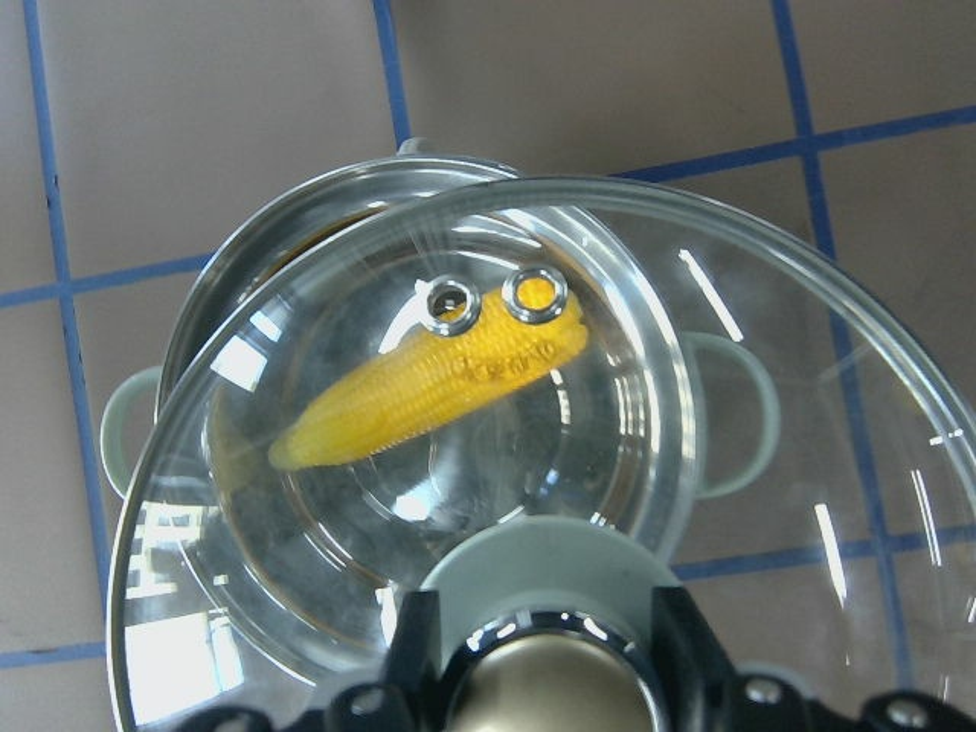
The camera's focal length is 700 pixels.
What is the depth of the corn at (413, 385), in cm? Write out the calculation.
Physical size ≈ 12.5 cm
Edge pixels: (269, 458), (578, 303)
Size in pixels = √((578 - 269)² + (458 - 303)²) = 346 px
Depth = focal length · physical size / size in pixels = 700 · 12.5 / 346 = 25.3 cm
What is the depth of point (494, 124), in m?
0.442
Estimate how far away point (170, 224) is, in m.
0.465
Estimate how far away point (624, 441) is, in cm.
28.4
